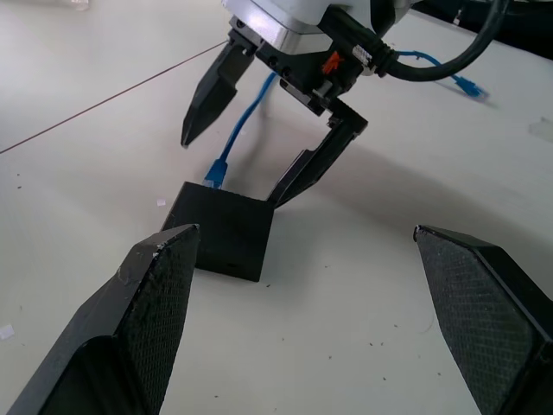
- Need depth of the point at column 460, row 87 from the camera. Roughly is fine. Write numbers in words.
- Thirty-eight centimetres.
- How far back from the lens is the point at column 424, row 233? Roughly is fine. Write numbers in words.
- Ten centimetres.
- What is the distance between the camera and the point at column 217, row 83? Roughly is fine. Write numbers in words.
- Twenty-one centimetres.
